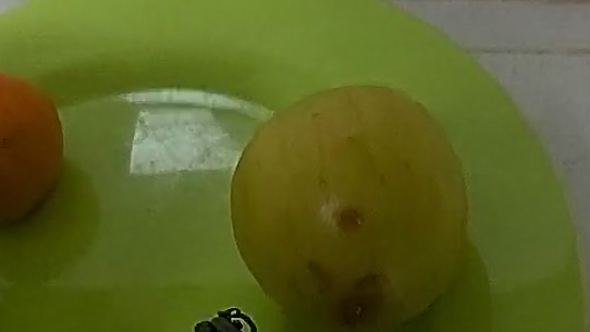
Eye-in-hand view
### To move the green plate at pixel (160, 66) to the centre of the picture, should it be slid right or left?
right

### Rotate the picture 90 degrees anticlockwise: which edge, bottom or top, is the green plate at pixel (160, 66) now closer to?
bottom

